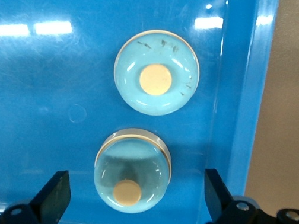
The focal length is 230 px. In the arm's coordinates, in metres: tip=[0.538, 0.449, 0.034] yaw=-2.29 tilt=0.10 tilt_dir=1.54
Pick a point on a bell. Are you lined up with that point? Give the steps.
Bell: pixel (133, 176)
Going straight down, the gripper lands at: (136, 173)
Error right in the image ≈ -0.003 m
Error up in the image ≈ -0.001 m
Image right, in the arm's axes = (cos(yaw), sin(yaw)) = (cos(-2.29), sin(-2.29)) = (-0.659, -0.752)
Image up, in the arm's axes = (-sin(yaw), cos(yaw)) = (0.752, -0.659)
Move = error right × image right + error up × image up = -0.003 × (-0.659, -0.752) + (-0.001) × (0.752, -0.659) = (0.001, 0.003) m
New position = tip + move = (0.538, 0.449) + (0.001, 0.003) = (0.539, 0.452) m
Length of the move = √(0.001² + 0.003²) = 0.003 m
Lined up (within 0.02 m)? 0.003 < 0.02, so yes
